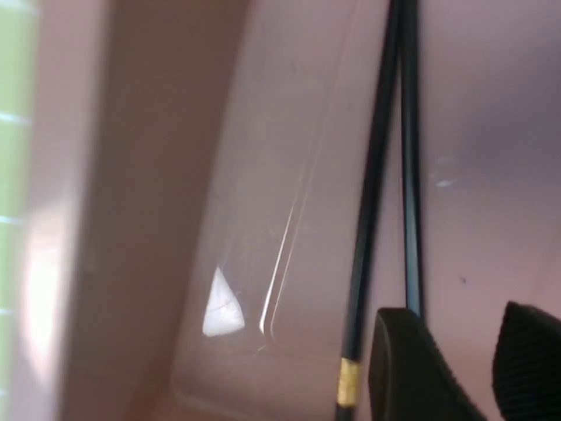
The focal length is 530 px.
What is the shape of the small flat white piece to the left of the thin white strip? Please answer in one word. Triangular
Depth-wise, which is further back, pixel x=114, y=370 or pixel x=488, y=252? pixel x=488, y=252
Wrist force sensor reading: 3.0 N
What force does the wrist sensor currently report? The wrist sensor reports a force of 3.0 N.
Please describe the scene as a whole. The photograph looks closely into a pinkish-brown container with a raised wall on the left and a green surface beyond it. Two slender black rods, a thin white strip and a small white piece are visible inside. Two dark gripper fingers extend into view at the lower right.
